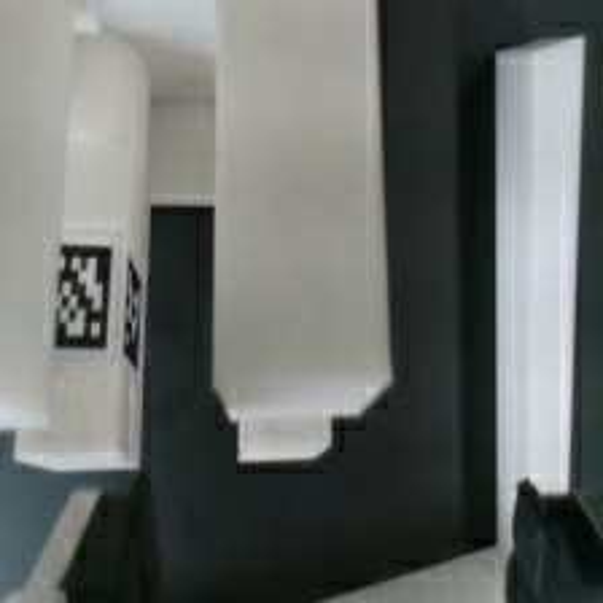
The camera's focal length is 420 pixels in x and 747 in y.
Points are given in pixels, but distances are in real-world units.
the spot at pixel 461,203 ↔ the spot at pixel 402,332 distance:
45 millimetres
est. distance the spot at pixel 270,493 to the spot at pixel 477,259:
126 millimetres
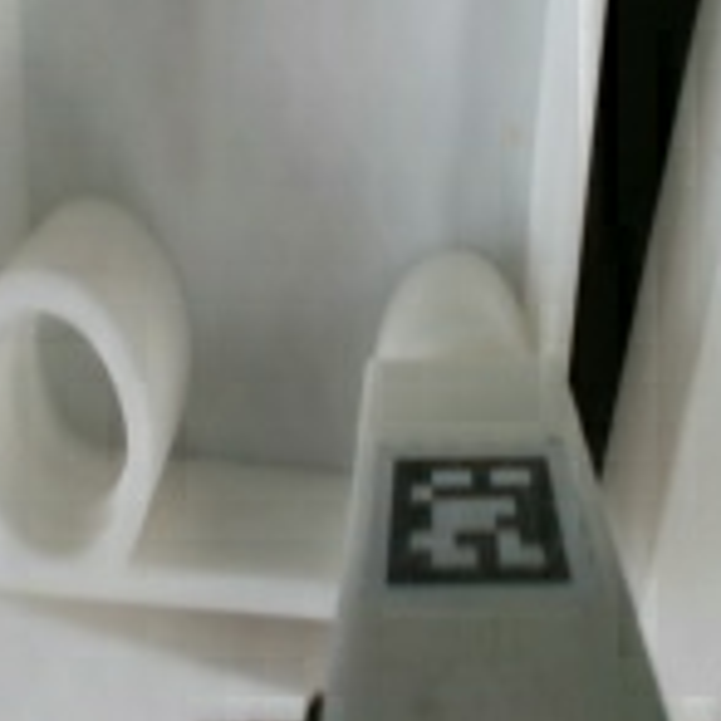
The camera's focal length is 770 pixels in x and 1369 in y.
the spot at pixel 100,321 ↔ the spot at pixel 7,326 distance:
16 millimetres
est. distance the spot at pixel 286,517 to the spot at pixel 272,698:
20 millimetres
